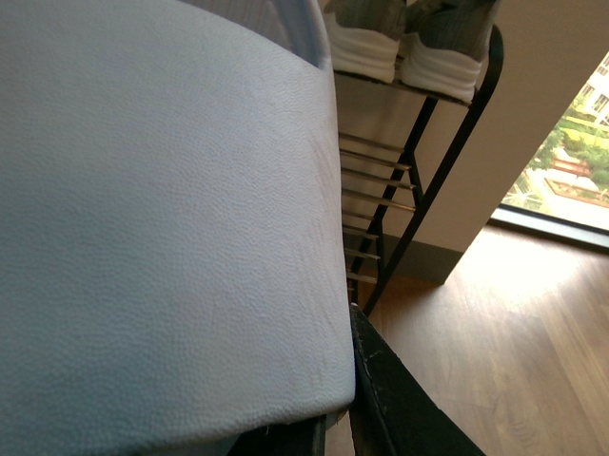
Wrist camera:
[request] depth check: the spot at pixel (220, 170) vs the spot at pixel (570, 380), which is farther
[reply] the spot at pixel (570, 380)
[request] Guess how far the spot at pixel (355, 350) is from the lens. I need it in inches.
[reply] approx. 2.9 in
[request] The spot at pixel (570, 380) to the spot at pixel (220, 170), how far (inches)?
[reply] approx. 37.4 in
[request] What is the distance between the camera and the spot at pixel (195, 294) (inches)?
[reply] approx. 2.3 in
[request] Would you say the spot at pixel (480, 315) or the spot at pixel (249, 293) is farther from the camera?
[reply] the spot at pixel (480, 315)
[request] Along the viewing direction, how far away is the spot at pixel (594, 408) (inches)?
[reply] approx. 28.7 in
